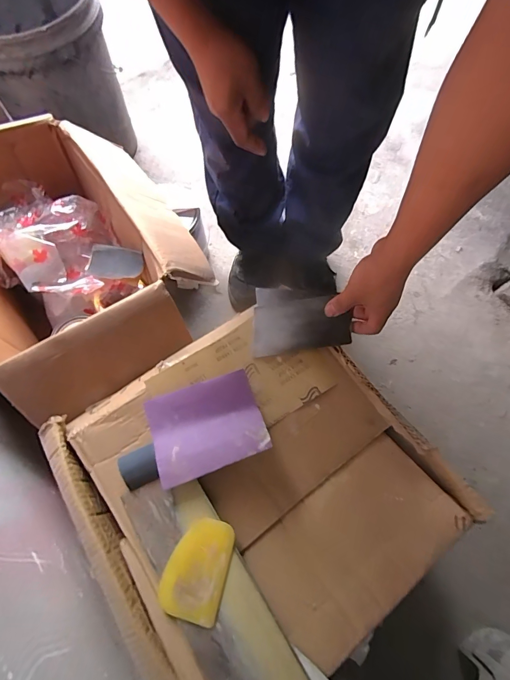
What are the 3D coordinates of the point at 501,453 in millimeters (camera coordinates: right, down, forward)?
(523, 241, 765)

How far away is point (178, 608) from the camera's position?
380 mm

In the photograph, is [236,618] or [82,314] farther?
[82,314]

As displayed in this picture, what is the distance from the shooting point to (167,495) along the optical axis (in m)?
0.442

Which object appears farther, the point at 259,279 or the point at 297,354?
the point at 259,279

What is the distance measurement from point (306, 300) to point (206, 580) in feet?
1.190

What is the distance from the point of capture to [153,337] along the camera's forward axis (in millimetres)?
520

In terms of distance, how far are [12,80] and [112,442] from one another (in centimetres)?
81.1

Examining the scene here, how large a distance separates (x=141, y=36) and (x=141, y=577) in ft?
7.887

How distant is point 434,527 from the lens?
0.431 metres

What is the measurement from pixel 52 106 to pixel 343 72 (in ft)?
2.334

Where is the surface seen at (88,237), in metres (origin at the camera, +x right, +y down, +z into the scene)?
(-0.334, -0.205, 0.721)

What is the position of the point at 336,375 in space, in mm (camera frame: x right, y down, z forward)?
(114, 49, 501)

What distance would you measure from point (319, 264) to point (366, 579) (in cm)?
61.6

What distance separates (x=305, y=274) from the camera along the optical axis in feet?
2.725

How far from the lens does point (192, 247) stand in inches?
24.28

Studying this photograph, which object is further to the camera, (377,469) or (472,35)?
(377,469)

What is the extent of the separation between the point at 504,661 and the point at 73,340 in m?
0.841

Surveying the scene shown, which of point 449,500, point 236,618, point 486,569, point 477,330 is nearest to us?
point 236,618

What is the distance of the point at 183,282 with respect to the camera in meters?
0.559

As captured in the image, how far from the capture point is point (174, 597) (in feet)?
1.264

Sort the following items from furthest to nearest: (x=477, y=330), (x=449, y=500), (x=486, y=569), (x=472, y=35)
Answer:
(x=477, y=330)
(x=486, y=569)
(x=449, y=500)
(x=472, y=35)

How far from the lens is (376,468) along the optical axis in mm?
479
